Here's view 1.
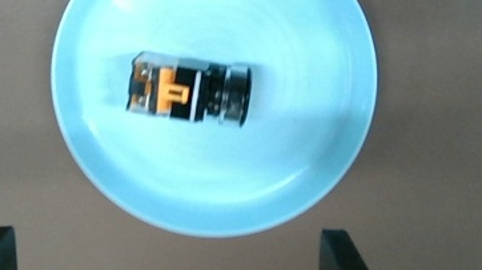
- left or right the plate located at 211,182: Right.
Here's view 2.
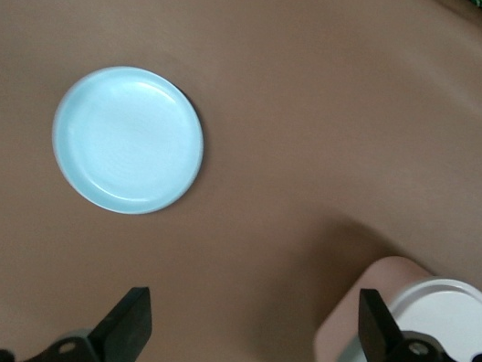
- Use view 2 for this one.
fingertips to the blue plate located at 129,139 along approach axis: 11.9 inches.
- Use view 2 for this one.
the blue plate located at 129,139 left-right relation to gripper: Left.
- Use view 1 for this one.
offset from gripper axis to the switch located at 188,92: 0.2 inches right, then 1.4 inches up.
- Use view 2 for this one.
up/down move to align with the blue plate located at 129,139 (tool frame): 3.2 inches up.
